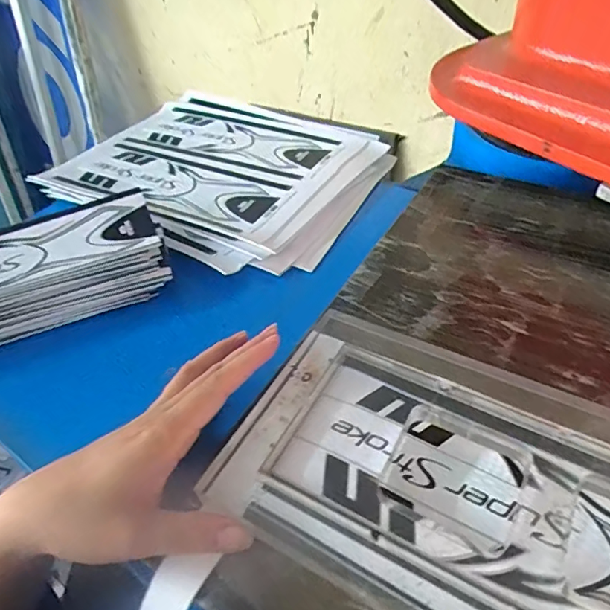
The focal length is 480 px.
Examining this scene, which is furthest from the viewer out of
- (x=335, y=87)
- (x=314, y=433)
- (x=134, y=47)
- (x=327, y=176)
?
(x=134, y=47)

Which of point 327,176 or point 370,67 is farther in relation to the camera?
point 370,67

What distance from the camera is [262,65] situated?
1289 millimetres

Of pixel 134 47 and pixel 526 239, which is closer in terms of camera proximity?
pixel 526 239

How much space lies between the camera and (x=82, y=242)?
0.44 meters

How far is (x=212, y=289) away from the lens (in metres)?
0.42

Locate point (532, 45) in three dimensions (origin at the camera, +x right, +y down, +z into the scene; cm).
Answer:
(23.4, -26.6, 49.2)

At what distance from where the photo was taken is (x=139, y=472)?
24.8 cm

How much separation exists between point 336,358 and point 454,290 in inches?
5.01

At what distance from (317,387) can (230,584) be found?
115mm

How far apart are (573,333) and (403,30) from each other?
2.761ft

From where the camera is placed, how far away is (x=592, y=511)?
248 mm

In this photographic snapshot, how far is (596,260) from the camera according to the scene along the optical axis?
1.282ft

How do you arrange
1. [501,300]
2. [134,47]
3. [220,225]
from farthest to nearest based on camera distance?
[134,47]
[220,225]
[501,300]

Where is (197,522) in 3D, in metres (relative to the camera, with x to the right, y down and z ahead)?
(-0.055, 0.111, 0.244)

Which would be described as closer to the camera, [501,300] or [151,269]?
[501,300]

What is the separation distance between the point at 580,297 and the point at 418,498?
0.693 ft

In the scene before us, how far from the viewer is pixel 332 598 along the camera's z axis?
0.23 meters

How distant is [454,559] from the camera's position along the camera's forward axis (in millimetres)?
231

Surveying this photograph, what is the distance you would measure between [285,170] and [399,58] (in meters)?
0.63

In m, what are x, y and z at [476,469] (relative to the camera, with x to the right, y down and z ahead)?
(0.097, 0.092, 0.269)

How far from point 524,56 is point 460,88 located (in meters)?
0.08

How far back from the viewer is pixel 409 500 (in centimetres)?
25.7
